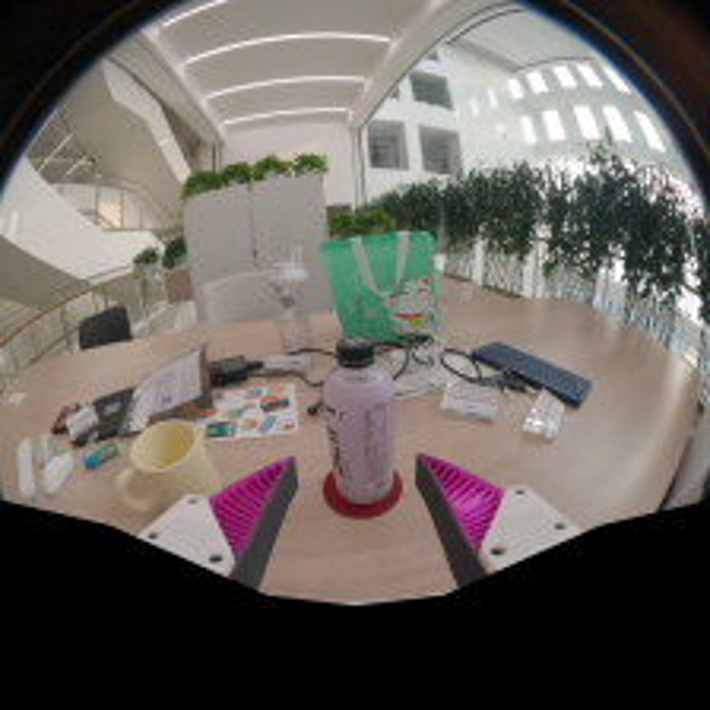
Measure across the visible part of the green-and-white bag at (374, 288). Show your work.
True span ≈ 24.6 cm
Opposite edges: (331, 292), (435, 283)
Span in pixels = √((435 − 331)² + (292 − 283)²) = 104 px
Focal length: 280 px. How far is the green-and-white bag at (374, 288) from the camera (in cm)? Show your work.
Distance = focal length × true span / span in pixels = 280 × 24.6 / 104 = 66.2 cm
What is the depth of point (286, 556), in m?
0.203
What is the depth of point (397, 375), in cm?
50.3
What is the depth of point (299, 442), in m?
0.365
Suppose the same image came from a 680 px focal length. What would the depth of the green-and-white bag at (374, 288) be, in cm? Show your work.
Distance = focal length × true span / span in pixels = 680 × 24.6 / 104 = 160.8 cm
